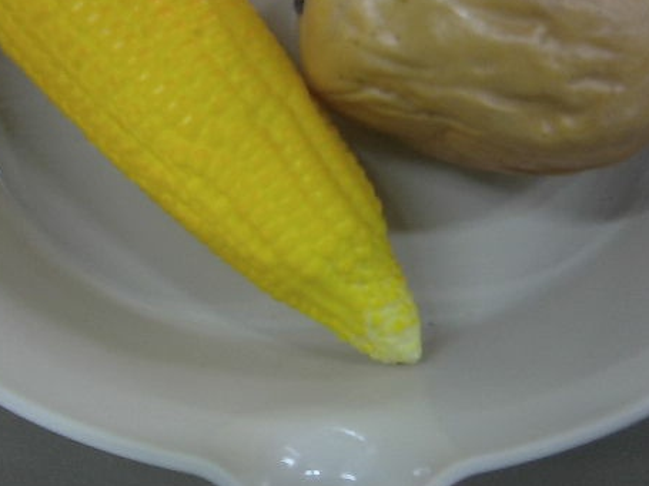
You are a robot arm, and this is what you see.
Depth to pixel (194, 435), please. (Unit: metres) It's 0.143 m away.
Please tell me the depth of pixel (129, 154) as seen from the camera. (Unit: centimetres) The depth is 14.2 cm.
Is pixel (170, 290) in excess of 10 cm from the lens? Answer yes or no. yes
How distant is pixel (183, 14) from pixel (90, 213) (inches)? Roughly 2.7 in in a straight line.
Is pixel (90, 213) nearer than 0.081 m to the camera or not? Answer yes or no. no
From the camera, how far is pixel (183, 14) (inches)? That's 5.3 in.
